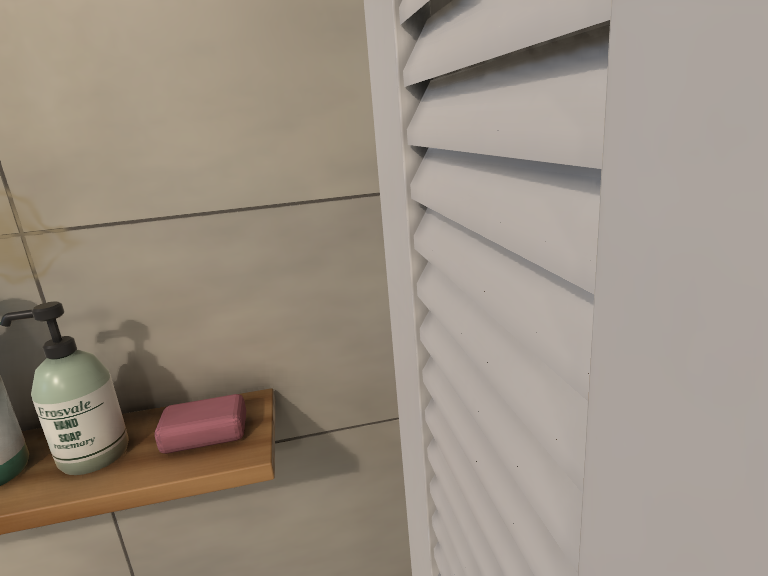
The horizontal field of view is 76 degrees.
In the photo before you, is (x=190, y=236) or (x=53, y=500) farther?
(x=190, y=236)

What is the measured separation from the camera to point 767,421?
0.065 m

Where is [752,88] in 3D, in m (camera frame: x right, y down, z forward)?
(0.045, -0.024, 0.060)

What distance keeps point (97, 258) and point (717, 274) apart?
0.578m

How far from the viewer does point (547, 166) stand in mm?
134

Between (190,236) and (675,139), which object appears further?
(190,236)

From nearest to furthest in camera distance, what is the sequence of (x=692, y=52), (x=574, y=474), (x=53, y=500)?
(x=692, y=52) → (x=574, y=474) → (x=53, y=500)

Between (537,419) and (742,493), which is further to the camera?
(537,419)

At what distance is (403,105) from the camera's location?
0.766 ft

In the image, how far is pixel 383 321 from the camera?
2.021 ft

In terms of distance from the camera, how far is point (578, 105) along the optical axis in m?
0.106

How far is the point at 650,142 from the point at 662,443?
0.051 metres

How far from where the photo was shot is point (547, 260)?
12.2cm

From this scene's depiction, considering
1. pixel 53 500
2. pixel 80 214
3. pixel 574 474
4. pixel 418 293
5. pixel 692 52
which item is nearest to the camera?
pixel 692 52

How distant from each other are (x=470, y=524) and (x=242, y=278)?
40.7cm

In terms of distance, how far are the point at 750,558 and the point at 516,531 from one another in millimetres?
108

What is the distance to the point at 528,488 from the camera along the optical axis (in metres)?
0.154

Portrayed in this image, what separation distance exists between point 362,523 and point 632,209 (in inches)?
28.16

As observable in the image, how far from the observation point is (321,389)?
2.058ft

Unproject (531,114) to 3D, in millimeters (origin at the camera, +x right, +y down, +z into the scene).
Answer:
(37, -44, 124)

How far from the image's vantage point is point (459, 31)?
6.46 inches

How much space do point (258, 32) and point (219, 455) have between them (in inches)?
16.64

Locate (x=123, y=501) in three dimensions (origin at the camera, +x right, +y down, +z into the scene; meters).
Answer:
(-0.239, 0.196, 0.453)
